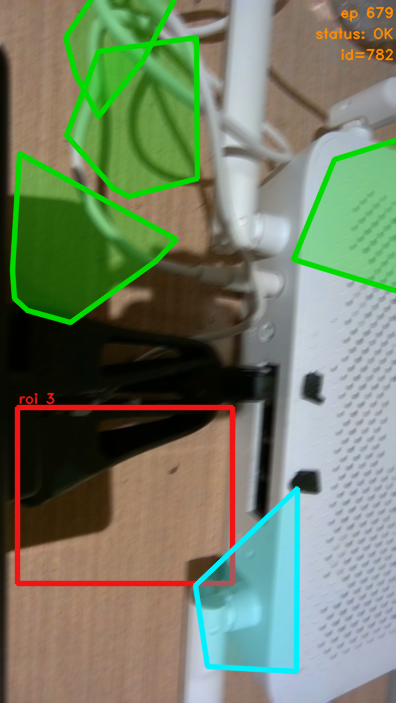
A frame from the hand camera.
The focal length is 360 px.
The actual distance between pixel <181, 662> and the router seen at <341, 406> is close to 12 cm.
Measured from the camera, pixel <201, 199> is 14 cm away.
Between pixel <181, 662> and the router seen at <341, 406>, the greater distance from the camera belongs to pixel <181, 662>.
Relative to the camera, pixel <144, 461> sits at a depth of 13 cm.
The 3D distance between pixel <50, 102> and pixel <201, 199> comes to 6 cm.
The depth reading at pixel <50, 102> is 11 cm.
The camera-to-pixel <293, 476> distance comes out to 12 cm.
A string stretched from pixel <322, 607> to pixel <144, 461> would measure 8 cm.
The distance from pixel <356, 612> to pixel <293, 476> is 7 cm.
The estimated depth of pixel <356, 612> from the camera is 13 cm.
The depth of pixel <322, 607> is 13 cm.
